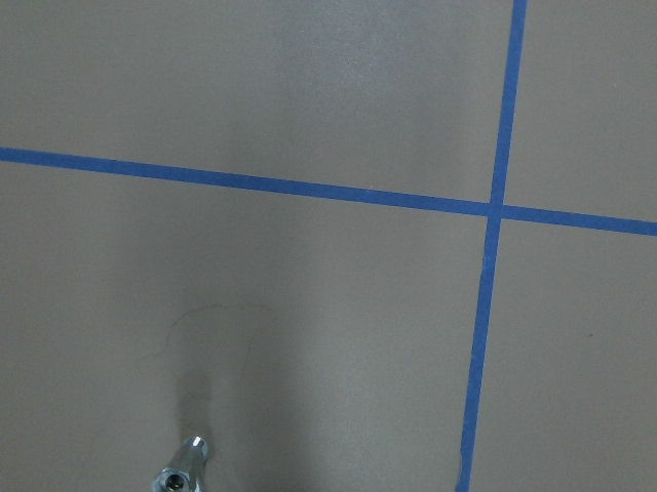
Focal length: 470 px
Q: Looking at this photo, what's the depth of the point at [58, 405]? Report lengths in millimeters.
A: About 351 mm.
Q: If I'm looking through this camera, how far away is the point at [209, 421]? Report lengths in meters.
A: About 0.353 m.
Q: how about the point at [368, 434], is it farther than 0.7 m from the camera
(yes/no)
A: No.
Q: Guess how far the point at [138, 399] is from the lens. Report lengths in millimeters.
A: I'd estimate 352 mm.
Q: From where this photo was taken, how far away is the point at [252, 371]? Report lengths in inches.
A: That's 13.9 in.
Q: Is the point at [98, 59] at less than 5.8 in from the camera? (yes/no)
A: No.
